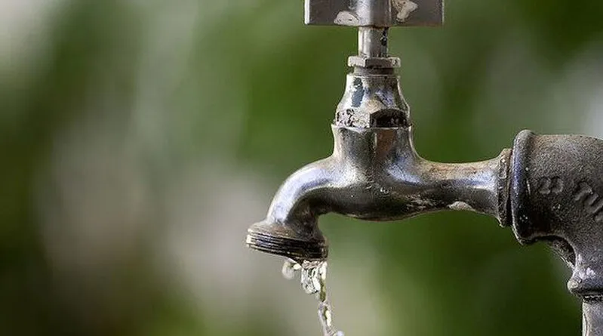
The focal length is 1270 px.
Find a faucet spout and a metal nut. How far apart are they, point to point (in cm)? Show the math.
Faucet spout: at (373, 189), depth ~ 41.4 cm
Metal nut: at (373, 62), depth ~ 41.0 cm
Difference across the image ~ 4.1 cm
Depth difference = 41.4 - 41.0 = 0.4 cm
Total distance = sqrt(difference across the image**2 + depth difference**2) = sqrt(4.1**2 + 0.4**2) = 4.1 cm
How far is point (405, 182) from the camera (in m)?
0.414
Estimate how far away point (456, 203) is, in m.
0.410
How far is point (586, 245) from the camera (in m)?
0.395
